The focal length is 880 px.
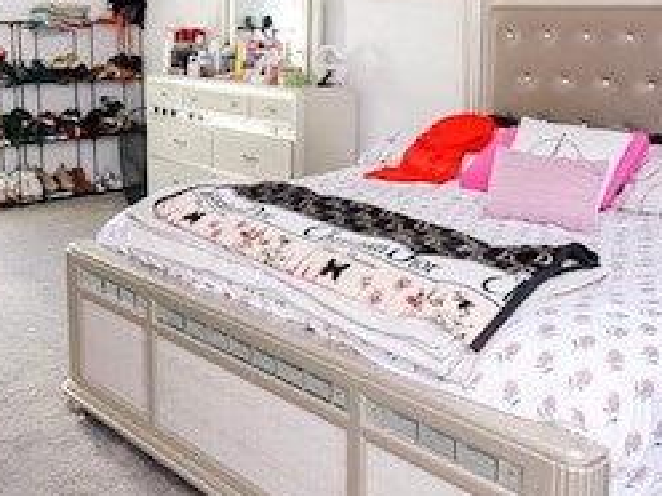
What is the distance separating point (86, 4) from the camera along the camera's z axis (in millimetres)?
6546

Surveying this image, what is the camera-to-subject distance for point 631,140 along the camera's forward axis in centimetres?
327

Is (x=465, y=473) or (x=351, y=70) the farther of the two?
(x=351, y=70)

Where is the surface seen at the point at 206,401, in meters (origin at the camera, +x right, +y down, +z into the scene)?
(-0.35, 0.42, 2.52)

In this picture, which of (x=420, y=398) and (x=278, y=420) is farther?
(x=278, y=420)

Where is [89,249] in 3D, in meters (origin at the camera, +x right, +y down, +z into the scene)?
(-0.81, 0.00, 2.92)

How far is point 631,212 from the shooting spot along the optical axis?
10.2 feet

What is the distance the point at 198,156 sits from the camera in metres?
5.50

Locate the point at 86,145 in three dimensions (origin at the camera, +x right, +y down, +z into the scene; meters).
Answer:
(-1.90, -0.81, 6.70)

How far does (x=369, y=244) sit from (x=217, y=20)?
3969 millimetres

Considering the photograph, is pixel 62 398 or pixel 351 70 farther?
pixel 351 70

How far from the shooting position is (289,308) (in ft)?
7.37

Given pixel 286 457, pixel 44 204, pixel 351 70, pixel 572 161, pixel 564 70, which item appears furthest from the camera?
pixel 44 204

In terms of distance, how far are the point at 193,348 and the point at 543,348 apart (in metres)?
1.08

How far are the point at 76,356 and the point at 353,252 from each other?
134 centimetres

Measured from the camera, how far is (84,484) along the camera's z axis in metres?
2.72

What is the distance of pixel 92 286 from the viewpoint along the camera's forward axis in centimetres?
293

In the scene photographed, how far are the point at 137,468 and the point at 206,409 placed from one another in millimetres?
450

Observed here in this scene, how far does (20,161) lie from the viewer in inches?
254

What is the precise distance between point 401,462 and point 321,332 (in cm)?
36

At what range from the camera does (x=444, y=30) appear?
4396mm

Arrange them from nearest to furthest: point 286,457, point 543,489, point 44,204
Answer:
point 543,489 → point 286,457 → point 44,204

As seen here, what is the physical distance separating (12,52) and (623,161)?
15.4 feet
